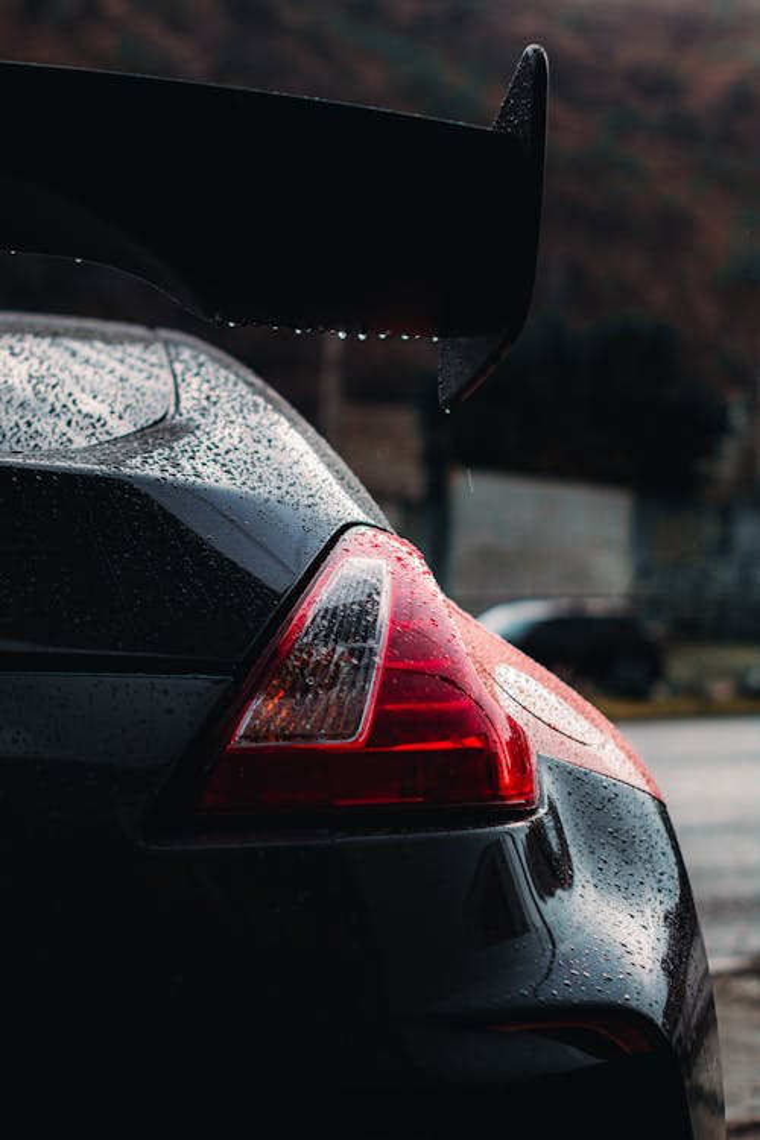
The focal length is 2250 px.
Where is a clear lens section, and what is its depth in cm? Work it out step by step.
Position in the image: (324, 663)
Edges: (280, 744), (380, 561)
Size in pixels = sqrt((380 - 280)^2 + (744 - 561)^2) = 209 px
Actual size ≈ 20.3 cm
Depth = focal length * actual size / size in pixels = 2250 * 20.3 / 209 = 218.5 cm
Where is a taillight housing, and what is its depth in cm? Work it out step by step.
Position in the image: (370, 701)
Edges: (218, 759), (476, 674)
Size in pixels = sqrt((476 - 218)^2 + (759 - 674)^2) = 272 px
Actual size ≈ 26.6 cm
Depth = focal length * actual size / size in pixels = 2250 * 26.6 / 272 = 220.0 cm
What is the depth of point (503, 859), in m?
2.20
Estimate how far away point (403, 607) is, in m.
2.21
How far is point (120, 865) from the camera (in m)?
2.18
